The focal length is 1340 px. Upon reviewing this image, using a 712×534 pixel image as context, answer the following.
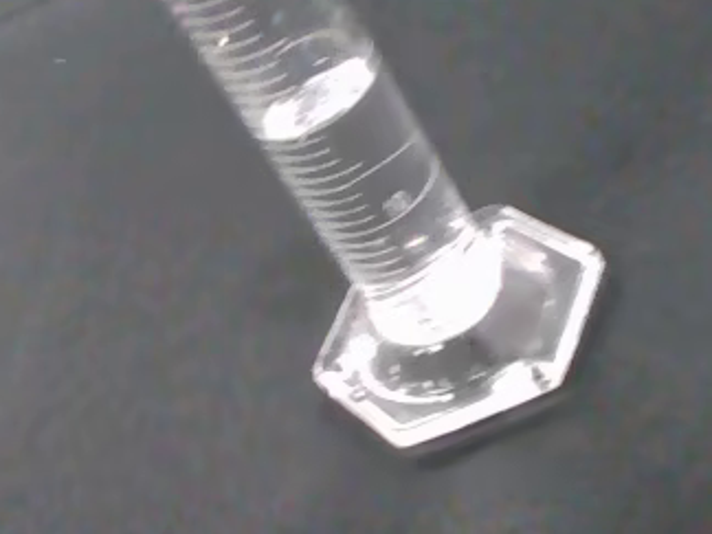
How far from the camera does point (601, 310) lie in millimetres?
266

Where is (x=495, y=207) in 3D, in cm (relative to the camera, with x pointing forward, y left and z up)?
(29.4, -3.0, 1.3)

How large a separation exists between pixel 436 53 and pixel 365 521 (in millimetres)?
149

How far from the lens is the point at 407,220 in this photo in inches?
9.69

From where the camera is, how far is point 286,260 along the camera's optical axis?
1.063 feet

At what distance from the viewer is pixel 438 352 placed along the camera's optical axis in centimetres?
26.1

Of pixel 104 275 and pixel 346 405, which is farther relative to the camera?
pixel 104 275

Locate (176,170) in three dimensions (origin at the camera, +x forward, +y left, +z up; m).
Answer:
(0.377, 0.050, 0.027)

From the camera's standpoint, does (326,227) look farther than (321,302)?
No

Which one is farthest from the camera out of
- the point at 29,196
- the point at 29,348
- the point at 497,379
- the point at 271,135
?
the point at 29,196

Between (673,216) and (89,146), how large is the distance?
0.661 ft

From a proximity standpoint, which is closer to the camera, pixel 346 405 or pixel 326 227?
pixel 326 227

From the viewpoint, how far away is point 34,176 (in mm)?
413

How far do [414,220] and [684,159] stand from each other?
7.1cm

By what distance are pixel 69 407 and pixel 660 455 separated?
5.91 inches

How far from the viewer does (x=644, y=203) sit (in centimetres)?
28.2

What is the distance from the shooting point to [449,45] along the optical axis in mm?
358

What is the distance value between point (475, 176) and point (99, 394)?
0.340ft

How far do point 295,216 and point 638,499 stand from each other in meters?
0.13

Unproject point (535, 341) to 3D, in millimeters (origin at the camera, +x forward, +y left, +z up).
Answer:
(260, -34, -14)

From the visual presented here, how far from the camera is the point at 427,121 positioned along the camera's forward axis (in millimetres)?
338

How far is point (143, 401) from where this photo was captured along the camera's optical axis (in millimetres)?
310

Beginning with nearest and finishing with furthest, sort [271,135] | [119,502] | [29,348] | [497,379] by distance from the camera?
[271,135] < [497,379] < [119,502] < [29,348]
